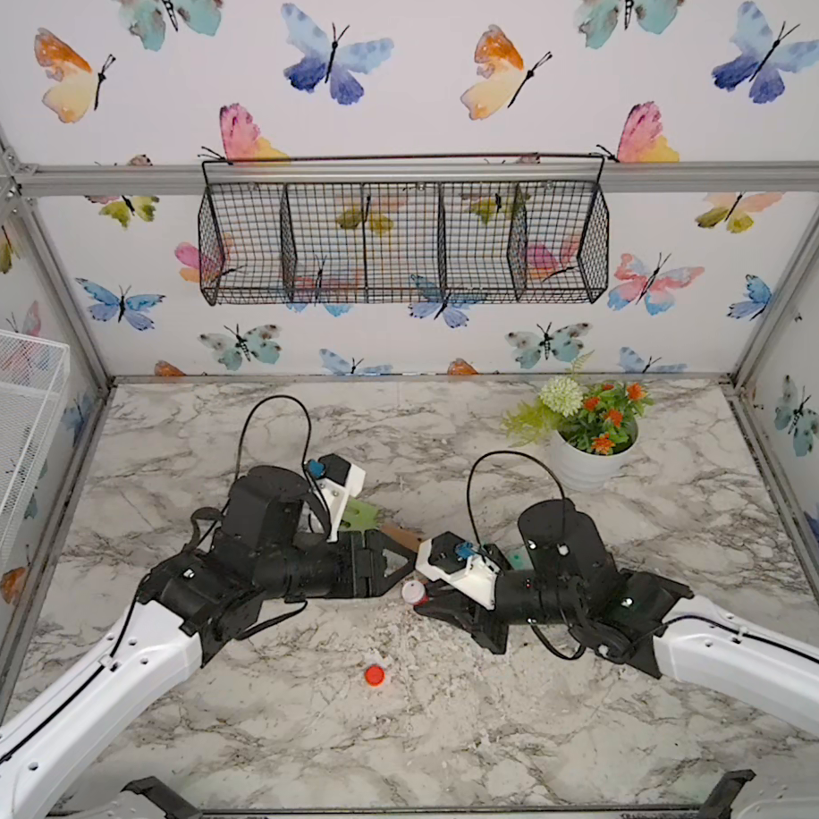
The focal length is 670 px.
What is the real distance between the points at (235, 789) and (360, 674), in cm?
20.1
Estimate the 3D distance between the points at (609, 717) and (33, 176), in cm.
106.1
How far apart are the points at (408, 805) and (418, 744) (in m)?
0.069
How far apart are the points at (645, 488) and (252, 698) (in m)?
0.679
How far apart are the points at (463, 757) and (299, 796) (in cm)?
20.2
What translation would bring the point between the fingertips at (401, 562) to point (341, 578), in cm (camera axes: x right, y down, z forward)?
-6.1, 0.1, -8.3
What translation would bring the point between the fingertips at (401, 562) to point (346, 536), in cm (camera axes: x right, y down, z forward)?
-5.6, -4.1, -8.7
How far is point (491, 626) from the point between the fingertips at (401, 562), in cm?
11.9
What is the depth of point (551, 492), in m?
1.076
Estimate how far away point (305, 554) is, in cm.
64.6
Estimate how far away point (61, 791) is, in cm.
45.2
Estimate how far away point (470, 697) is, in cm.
87.5
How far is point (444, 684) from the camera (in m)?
0.883
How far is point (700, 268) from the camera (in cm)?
110.5
